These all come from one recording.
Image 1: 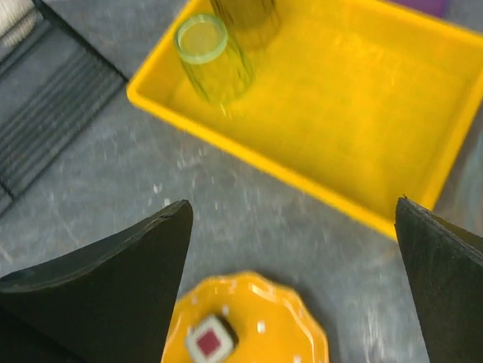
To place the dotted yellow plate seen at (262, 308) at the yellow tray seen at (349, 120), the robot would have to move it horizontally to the right in the image.
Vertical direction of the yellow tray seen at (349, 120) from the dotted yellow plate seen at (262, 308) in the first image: up
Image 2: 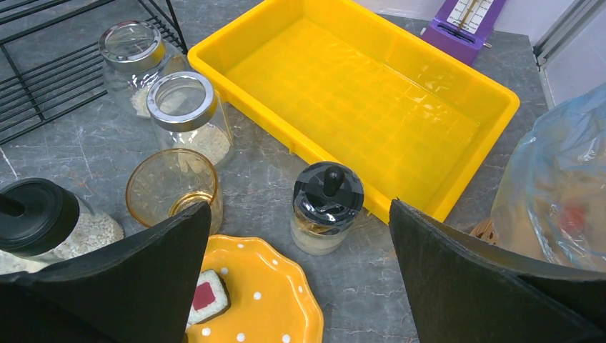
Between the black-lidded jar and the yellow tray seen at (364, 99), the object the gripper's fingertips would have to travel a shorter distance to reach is the black-lidded jar.
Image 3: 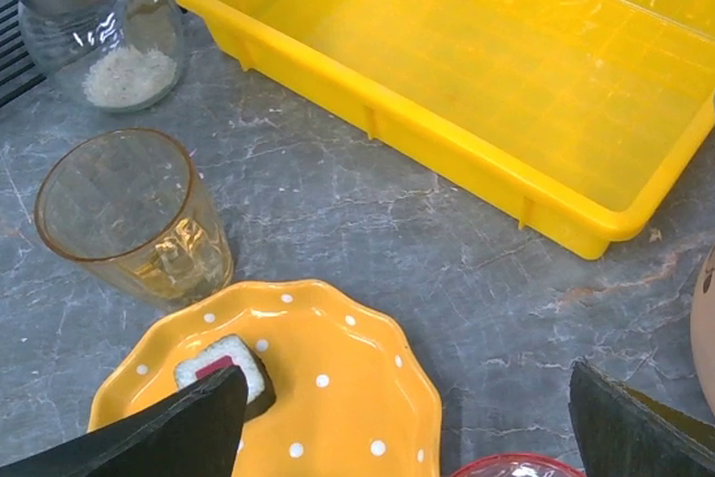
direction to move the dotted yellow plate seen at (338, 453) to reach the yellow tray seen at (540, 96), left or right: right
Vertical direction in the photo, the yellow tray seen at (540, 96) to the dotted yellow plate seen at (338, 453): down.
